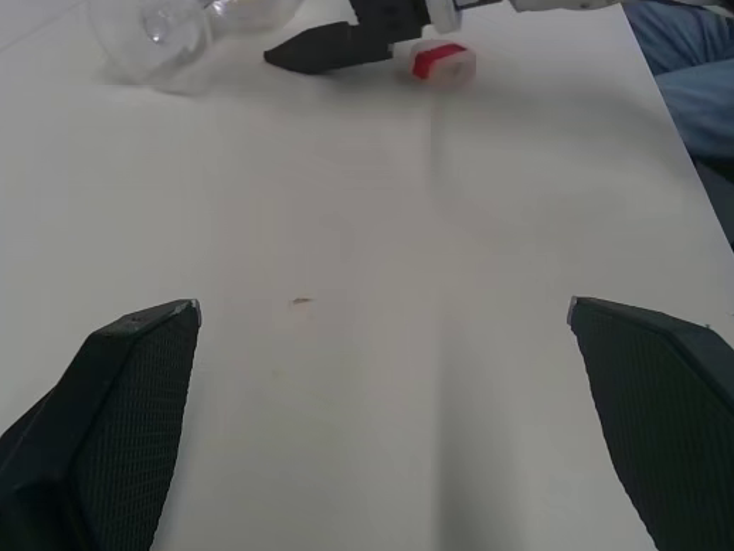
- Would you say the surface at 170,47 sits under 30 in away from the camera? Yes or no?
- Yes.
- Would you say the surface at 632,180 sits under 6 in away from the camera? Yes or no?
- No.
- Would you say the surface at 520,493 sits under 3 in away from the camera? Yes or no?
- No.
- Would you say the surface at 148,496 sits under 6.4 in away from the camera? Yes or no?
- Yes.
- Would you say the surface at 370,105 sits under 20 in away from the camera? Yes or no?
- Yes.
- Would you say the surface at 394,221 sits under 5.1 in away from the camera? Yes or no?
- No.
